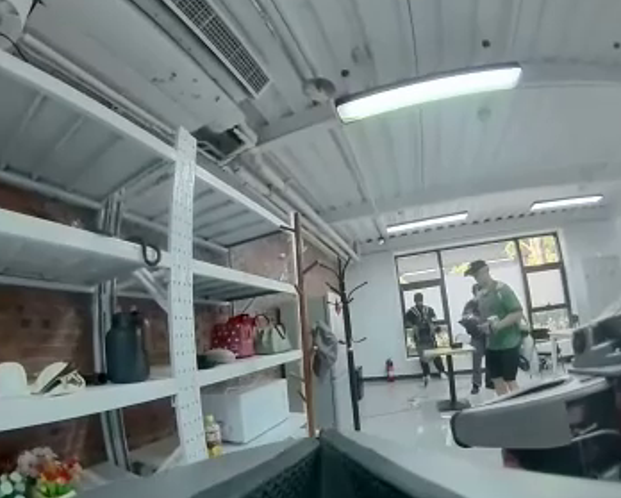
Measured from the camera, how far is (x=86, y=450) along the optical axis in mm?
801

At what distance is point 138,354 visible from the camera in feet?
2.279

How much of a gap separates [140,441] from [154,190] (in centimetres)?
130.7

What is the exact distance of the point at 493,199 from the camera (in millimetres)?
3598

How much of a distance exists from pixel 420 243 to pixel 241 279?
488.6 centimetres

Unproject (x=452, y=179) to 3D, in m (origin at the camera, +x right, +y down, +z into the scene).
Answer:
(1.866, -0.988, 3.392)

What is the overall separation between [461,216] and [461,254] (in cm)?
184.2

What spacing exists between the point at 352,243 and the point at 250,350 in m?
4.355

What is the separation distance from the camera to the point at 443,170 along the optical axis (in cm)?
318.4

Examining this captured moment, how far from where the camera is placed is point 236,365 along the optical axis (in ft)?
3.474

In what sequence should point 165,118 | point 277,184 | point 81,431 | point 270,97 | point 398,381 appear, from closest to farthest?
point 81,431, point 165,118, point 270,97, point 277,184, point 398,381

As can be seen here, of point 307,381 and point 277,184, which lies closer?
point 307,381

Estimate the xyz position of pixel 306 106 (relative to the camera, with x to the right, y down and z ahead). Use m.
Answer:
(-0.040, -1.171, 2.159)

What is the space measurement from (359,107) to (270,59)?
0.692 meters

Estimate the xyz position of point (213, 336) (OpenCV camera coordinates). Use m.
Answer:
(-0.540, 0.464, 1.372)

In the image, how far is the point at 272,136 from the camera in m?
2.203

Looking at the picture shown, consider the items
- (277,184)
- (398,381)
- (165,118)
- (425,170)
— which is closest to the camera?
(165,118)

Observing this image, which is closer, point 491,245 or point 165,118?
point 165,118

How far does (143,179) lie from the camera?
1.170m

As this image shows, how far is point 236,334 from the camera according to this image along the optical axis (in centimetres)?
132.8

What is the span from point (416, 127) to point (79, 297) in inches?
113.04

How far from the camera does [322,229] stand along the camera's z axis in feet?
12.136

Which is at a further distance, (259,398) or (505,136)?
(505,136)
